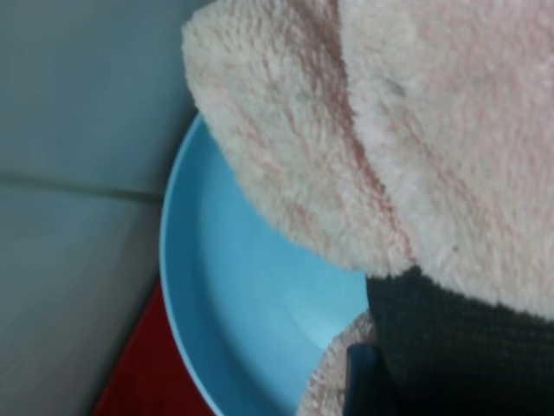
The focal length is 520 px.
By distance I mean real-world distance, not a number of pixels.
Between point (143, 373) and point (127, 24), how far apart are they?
0.18 meters

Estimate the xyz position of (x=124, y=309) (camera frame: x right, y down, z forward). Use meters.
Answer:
(-0.089, 0.055, 0.298)

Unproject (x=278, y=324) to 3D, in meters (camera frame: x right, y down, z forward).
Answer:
(-0.002, 0.055, 0.255)

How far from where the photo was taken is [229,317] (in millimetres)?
263

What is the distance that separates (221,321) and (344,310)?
0.206ft

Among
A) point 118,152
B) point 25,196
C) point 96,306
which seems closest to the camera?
point 25,196

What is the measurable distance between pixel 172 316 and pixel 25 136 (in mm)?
101

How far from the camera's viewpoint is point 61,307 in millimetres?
262

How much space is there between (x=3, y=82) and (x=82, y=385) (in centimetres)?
18.5

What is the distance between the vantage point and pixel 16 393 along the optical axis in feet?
0.87

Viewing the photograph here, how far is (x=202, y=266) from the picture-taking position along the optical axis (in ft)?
0.88

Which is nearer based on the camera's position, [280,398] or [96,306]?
[280,398]

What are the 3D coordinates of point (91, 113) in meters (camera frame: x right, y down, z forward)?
(-0.081, -0.041, 0.224)

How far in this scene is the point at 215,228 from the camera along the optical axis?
27.1cm

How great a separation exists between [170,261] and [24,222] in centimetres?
6.6

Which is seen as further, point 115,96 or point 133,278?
point 133,278

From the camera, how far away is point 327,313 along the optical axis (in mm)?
246

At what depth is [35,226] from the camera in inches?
8.94

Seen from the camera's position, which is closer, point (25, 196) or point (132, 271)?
point (25, 196)

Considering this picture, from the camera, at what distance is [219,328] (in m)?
0.26

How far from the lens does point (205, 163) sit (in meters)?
0.27

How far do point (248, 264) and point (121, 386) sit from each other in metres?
0.10

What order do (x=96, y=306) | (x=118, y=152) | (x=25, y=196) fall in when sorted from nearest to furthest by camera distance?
1. (x=25, y=196)
2. (x=118, y=152)
3. (x=96, y=306)
